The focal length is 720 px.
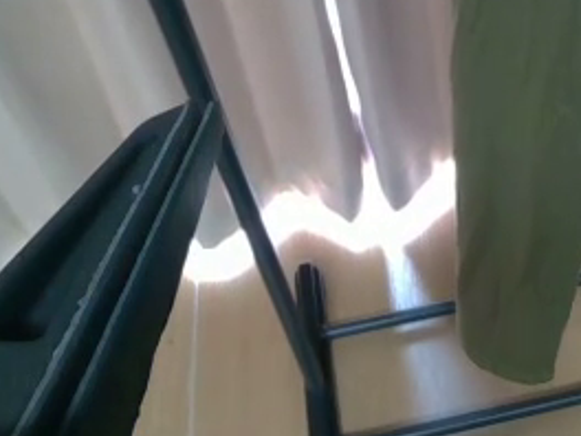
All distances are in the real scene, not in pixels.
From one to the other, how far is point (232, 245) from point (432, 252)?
31.1 cm

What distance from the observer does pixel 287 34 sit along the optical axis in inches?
32.72

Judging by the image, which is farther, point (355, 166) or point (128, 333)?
point (355, 166)

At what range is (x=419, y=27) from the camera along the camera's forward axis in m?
0.83

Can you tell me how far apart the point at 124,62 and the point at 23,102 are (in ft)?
0.46

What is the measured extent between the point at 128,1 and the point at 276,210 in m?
0.39

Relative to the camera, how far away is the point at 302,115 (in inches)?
36.43

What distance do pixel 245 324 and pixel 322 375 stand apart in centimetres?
14.6

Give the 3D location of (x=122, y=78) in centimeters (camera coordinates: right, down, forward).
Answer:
(-19.2, -16.6, 87.5)

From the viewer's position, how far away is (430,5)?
0.81 metres

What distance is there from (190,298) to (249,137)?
29.9 cm

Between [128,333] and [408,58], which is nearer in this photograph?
[128,333]

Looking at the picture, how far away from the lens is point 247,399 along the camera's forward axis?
1.00 metres

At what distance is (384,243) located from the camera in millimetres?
1086

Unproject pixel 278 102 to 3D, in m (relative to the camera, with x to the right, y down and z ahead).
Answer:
(-0.012, -0.147, 0.909)

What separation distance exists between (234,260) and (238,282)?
0.04 meters

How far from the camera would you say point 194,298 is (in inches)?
44.14

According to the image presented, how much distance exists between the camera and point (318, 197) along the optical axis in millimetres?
1046

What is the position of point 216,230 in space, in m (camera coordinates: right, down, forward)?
(-0.102, 0.015, 1.093)

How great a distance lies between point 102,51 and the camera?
0.85 m

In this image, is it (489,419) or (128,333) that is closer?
(128,333)
